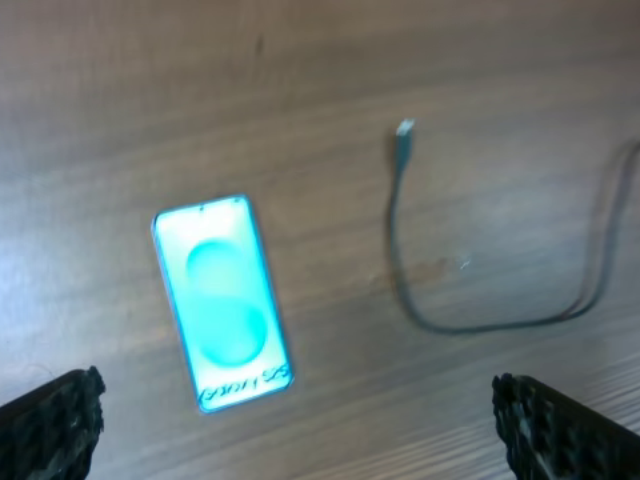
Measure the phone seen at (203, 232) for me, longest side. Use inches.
Around 5.7 inches

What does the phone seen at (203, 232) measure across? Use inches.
Around 2.8 inches

